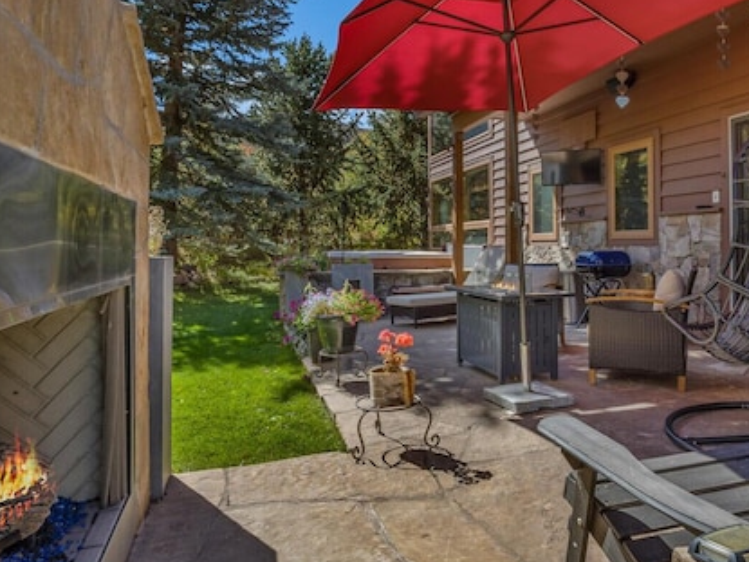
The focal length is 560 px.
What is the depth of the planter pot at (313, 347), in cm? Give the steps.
Edges: (310, 328), (318, 363)
True span ≈ 28.9 cm
Span in the image = √((318 − 310)² + (363 − 328)²) = 36 px
Distance = focal length × true span ÷ span in the image = 560 × 28.9 ÷ 36 = 449.6 cm
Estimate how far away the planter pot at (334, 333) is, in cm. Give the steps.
Edges: (317, 333), (357, 333)
True span ≈ 28.8 cm
Span in the image = 357 − 317 = 40 px
Distance = focal length × true span ÷ span in the image = 560 × 28.8 ÷ 40 = 403.2 cm
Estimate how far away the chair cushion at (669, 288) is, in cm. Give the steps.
Edges: (669, 268), (669, 303)
True span ≈ 24.5 cm
Span in the image = 303 − 268 = 35 px
Distance = focal length × true span ÷ span in the image = 560 × 24.5 ÷ 35 = 392.0 cm
